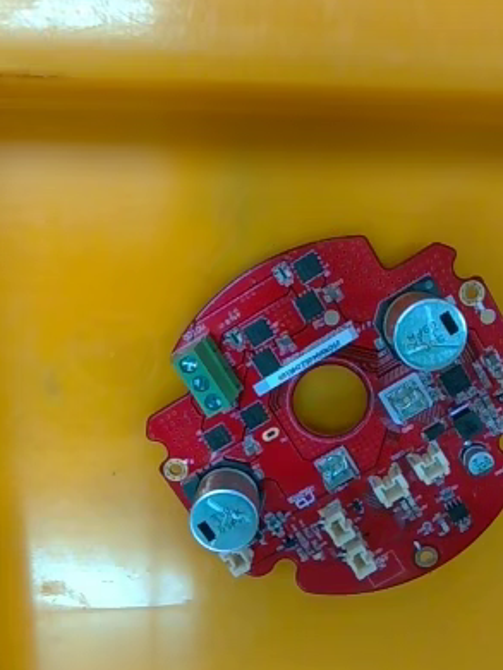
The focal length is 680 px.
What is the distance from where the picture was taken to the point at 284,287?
157 mm

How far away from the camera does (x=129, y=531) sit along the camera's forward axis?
7.14 inches

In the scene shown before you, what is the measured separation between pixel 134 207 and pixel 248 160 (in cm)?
2.7

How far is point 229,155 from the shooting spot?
0.500 feet

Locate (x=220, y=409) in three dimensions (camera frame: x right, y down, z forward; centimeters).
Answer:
(-0.7, 1.8, 16.0)

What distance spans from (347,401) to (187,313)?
0.045 metres

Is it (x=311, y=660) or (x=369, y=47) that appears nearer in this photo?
(x=369, y=47)

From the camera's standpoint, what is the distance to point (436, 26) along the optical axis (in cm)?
8.7

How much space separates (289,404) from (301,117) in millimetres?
65

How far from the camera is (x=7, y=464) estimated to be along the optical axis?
173mm

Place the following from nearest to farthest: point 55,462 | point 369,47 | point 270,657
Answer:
point 369,47, point 55,462, point 270,657

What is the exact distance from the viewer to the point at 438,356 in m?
0.145

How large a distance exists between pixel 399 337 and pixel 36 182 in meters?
0.086

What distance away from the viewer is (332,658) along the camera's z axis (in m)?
0.200

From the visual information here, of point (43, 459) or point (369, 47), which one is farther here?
point (43, 459)

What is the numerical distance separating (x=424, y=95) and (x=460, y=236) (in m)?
0.074

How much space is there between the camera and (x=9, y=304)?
0.525 ft

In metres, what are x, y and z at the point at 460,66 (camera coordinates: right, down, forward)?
(0.027, -0.035, 0.089)

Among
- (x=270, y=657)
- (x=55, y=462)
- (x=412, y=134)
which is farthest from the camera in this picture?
(x=270, y=657)

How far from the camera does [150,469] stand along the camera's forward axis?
17.6cm

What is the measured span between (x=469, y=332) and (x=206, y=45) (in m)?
0.096

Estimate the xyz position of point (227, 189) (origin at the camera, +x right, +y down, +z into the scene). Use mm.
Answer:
(-5, -32, 155)

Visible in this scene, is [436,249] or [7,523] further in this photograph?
[7,523]
